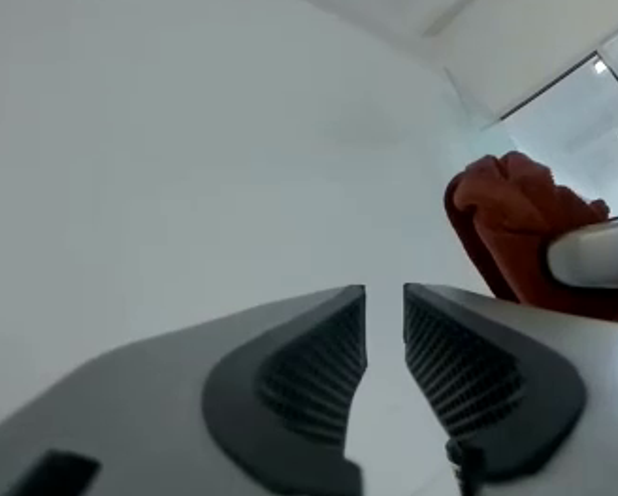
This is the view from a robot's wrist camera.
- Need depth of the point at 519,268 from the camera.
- 108 millimeters
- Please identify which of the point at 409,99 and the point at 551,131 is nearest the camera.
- the point at 409,99
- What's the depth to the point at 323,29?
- 972 millimeters
